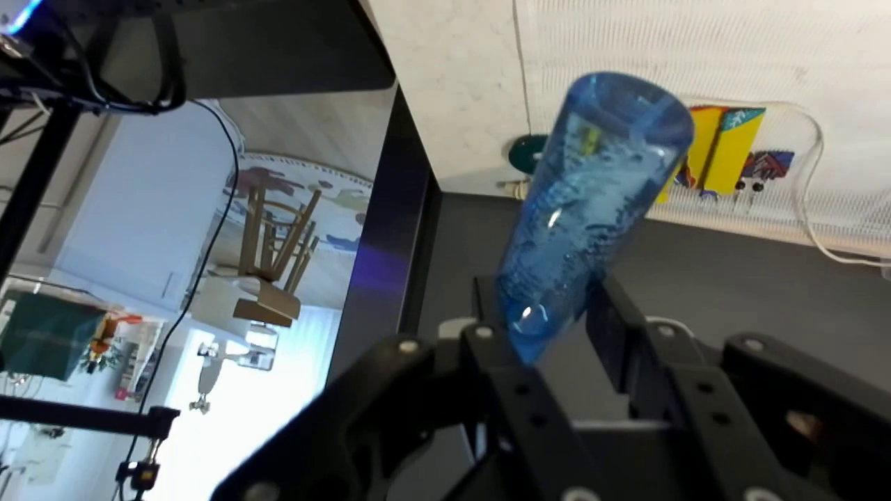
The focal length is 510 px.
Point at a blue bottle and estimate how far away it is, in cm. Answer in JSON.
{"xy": [620, 140], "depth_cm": 12.1}
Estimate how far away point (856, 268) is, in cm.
47.5
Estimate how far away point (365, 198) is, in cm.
285.9
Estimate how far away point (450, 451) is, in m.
0.47
